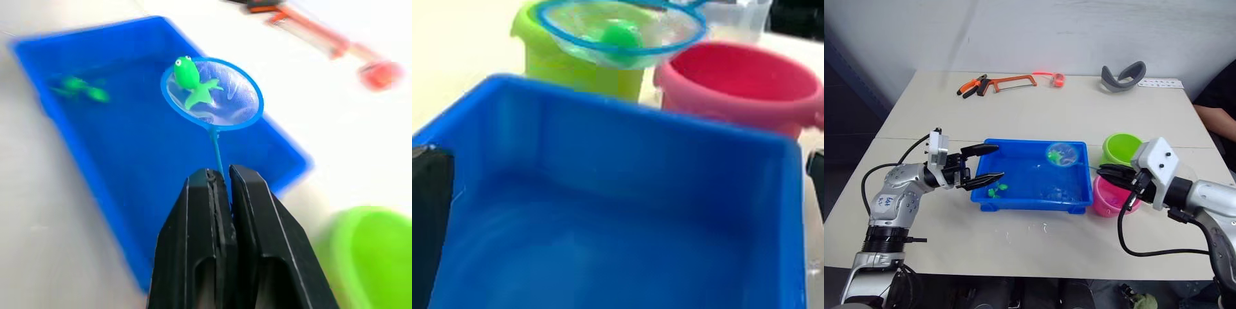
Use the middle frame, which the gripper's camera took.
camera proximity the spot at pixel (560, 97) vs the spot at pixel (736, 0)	spot at pixel (560, 97)
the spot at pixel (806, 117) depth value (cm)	32.7
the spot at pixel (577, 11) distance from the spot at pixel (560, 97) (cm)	7.5
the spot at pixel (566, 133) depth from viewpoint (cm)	33.5
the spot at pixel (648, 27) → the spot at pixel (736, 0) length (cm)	10.9
